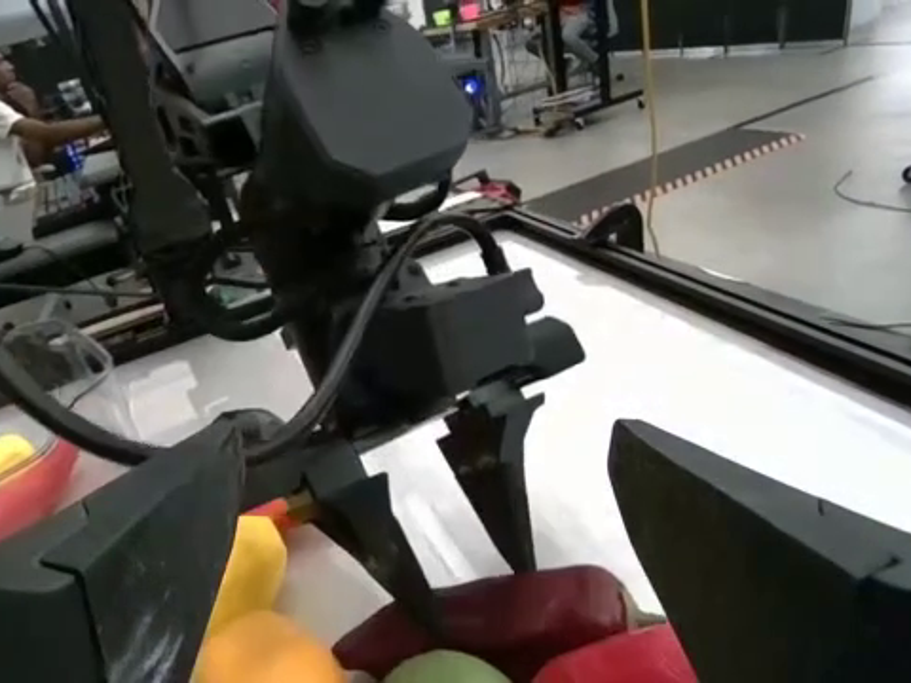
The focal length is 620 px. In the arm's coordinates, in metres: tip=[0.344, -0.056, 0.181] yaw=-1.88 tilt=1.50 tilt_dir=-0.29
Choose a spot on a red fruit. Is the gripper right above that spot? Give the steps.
Red fruit: at (520, 617)
Going straight down, the gripper lands: below the image
Error right in the image ≈ 0.017 m
Error up in the image ≈ 0.082 m
Image right, in the arm's axes = (cos(yaw), sin(yaw)) = (cos(-1.88), sin(-1.88)) = (-0.304, -0.953)
Image up, in the arm's axes = (-sin(yaw), cos(yaw)) = (0.953, -0.304)
Move = error right × image right + error up × image up = 0.017 × (-0.304, -0.953) + 0.082 × (0.953, -0.304) = (0.073, -0.041) m
Target = tip + move = (0.344, -0.056) + (0.073, -0.041) = (0.417, -0.097) m
Length of the move = √(0.073² + (-0.041)²) = 0.084 m
Lined up (within 0.02 m)? 0.084 ≥ 0.02, so no
